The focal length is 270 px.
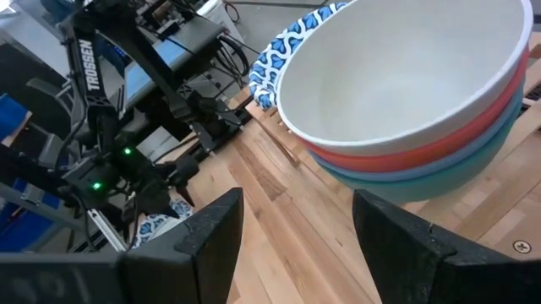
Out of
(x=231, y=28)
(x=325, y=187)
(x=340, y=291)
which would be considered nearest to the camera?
(x=340, y=291)

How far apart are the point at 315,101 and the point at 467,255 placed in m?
0.191

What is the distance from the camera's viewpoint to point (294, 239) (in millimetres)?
473

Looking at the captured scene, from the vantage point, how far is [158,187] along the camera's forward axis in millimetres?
505

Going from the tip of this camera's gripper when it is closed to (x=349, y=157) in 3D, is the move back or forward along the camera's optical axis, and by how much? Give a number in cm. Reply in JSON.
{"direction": "forward", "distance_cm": 5.9}

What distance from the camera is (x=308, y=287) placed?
0.409 metres

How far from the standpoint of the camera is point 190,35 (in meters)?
1.224

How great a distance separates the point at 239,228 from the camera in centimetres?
9.9

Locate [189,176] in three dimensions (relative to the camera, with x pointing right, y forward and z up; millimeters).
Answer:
(-181, 578, -46)

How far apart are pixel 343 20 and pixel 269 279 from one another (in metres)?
0.392

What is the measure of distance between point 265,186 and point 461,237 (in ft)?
1.744

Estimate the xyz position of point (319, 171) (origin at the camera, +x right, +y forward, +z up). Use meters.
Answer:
(0.087, 0.539, -0.034)

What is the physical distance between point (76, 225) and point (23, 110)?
1.314 m

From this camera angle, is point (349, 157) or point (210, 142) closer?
point (349, 157)

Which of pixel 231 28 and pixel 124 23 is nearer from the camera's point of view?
pixel 124 23

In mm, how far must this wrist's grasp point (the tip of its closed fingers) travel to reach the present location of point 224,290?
44

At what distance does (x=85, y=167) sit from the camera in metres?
0.454

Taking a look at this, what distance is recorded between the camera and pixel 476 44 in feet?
0.604

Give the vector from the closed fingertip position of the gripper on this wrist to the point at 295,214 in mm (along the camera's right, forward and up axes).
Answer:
(26, 396, -91)

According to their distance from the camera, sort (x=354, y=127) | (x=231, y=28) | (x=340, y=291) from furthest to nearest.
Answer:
(x=231, y=28), (x=340, y=291), (x=354, y=127)

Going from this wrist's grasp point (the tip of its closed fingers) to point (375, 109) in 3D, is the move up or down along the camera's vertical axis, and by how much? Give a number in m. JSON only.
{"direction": "up", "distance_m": 0.057}

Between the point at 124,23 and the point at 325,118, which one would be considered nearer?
the point at 325,118

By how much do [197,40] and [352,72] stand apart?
103.0 centimetres

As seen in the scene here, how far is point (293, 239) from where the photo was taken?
0.474m

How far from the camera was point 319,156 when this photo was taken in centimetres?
19.3

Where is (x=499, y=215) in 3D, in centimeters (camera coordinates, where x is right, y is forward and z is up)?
(16.9, 20.5, -4.6)

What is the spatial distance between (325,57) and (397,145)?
126 millimetres
